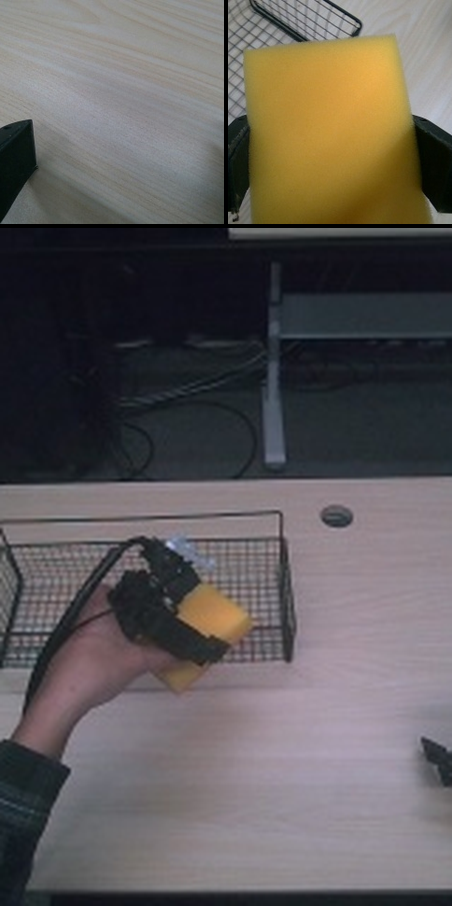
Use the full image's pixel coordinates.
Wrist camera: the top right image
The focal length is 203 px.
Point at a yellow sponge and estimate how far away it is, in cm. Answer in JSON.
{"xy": [330, 135], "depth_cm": 8.2}
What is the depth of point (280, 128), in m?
0.083
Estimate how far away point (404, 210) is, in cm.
7.9
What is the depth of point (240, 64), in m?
0.242
